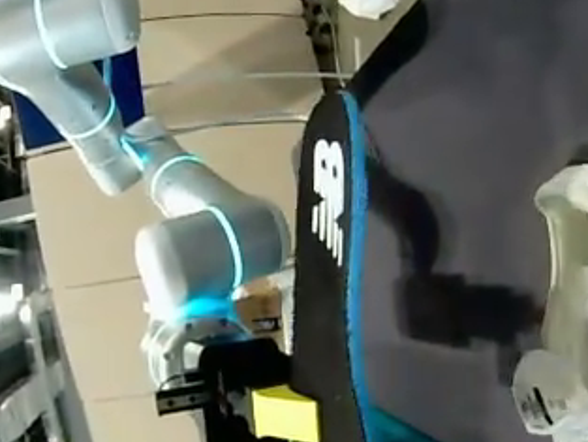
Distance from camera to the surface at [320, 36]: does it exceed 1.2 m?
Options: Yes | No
Yes
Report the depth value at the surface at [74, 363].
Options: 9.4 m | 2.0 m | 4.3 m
2.0 m
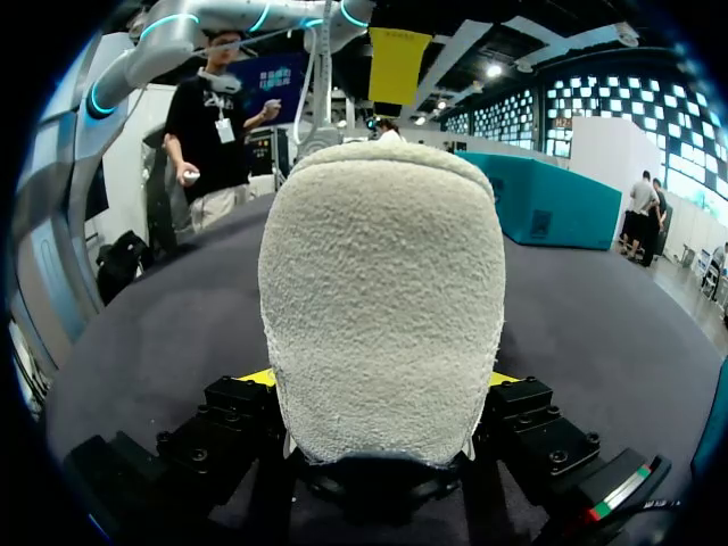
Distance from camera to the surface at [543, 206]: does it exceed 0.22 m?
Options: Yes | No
Yes
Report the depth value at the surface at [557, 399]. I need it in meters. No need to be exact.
0.1 m
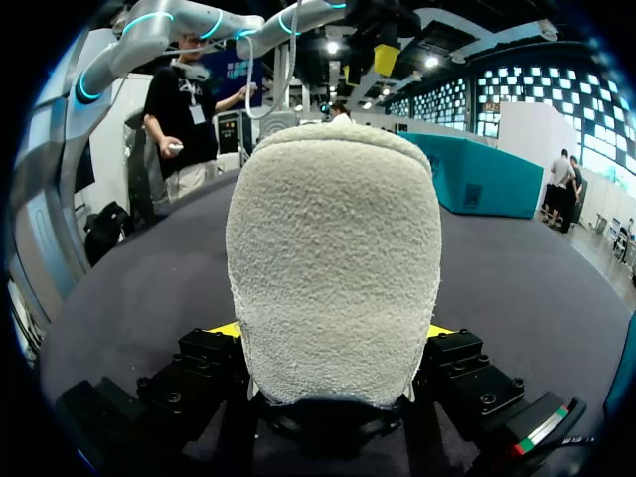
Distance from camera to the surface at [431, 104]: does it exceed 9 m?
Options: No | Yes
No
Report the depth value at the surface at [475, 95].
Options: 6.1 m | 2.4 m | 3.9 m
3.9 m
